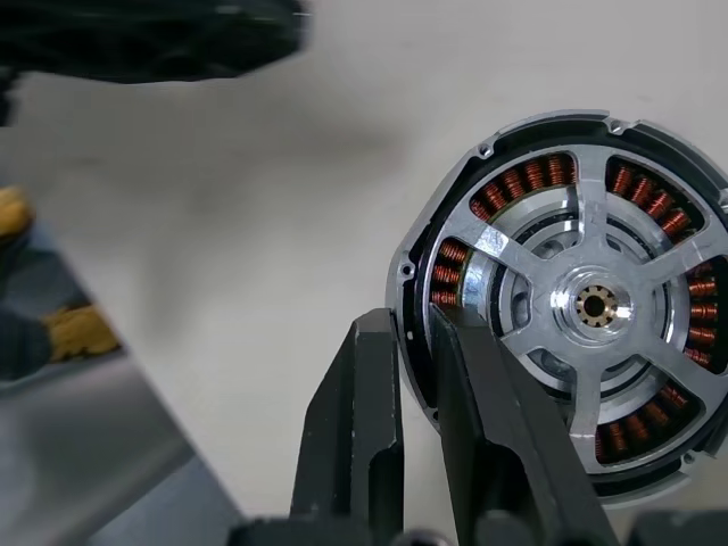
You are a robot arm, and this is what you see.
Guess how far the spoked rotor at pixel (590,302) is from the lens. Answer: around 9.2 cm
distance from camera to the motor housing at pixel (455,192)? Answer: around 10.1 cm
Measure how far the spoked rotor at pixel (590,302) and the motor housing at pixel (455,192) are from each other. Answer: around 3.7 cm
